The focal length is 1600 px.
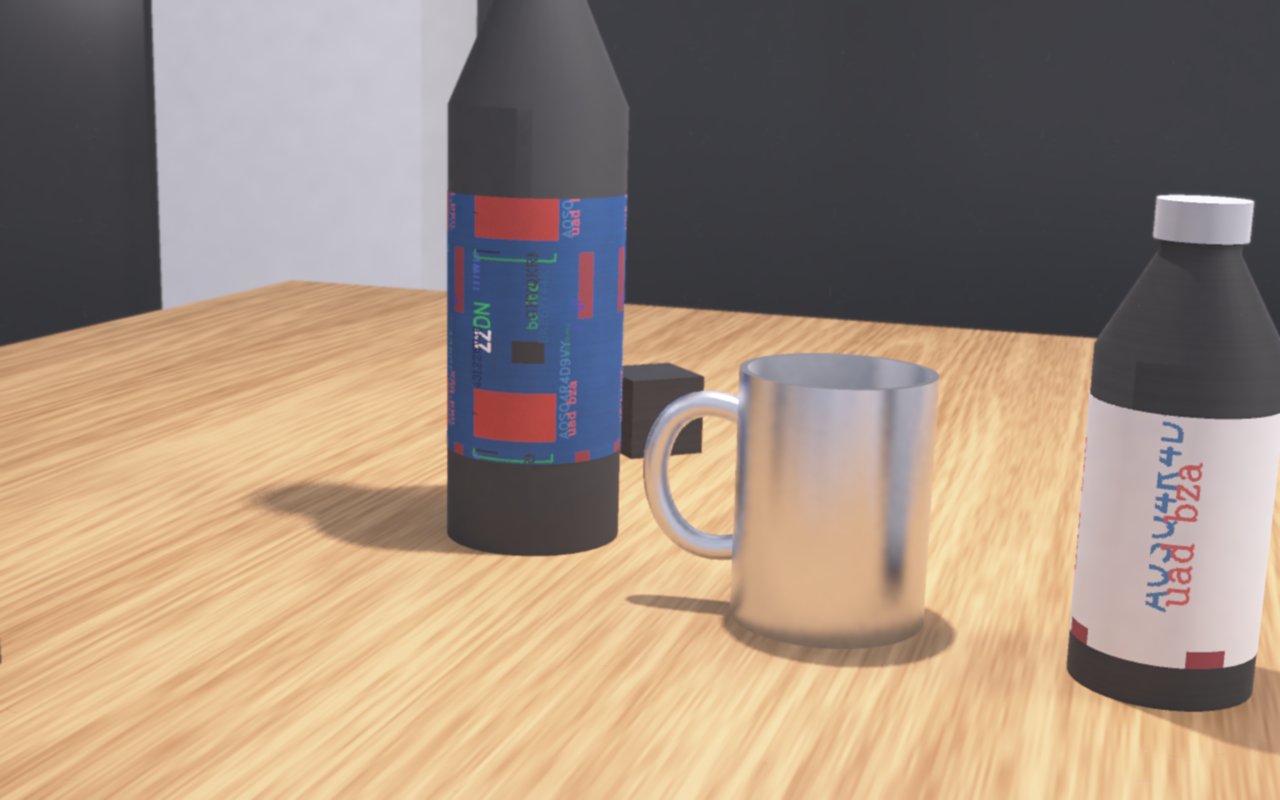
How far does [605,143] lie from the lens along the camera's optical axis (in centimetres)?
65.0

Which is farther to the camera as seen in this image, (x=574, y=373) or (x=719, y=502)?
(x=719, y=502)

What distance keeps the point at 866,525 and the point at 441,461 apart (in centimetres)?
32.0

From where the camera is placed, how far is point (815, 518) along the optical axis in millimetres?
565

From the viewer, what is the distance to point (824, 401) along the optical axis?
556mm

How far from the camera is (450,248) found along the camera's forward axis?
0.669 metres

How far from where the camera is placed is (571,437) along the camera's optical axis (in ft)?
2.184

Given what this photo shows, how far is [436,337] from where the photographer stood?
1199 millimetres

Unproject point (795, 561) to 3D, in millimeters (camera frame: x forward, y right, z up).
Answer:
(571, 56, -58)

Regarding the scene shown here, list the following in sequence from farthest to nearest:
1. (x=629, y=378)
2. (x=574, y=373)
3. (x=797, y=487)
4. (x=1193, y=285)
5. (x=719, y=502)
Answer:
(x=629, y=378), (x=719, y=502), (x=574, y=373), (x=797, y=487), (x=1193, y=285)

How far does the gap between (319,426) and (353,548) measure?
0.235 metres

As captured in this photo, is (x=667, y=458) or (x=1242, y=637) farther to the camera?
(x=667, y=458)

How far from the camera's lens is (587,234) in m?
0.651

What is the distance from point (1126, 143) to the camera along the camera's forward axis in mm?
4185

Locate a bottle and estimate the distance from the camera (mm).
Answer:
[1179,473], 510 mm

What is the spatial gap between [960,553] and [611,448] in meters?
0.158

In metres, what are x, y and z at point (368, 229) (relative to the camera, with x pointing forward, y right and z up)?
(3.042, -0.518, 0.325)

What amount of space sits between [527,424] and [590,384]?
31mm
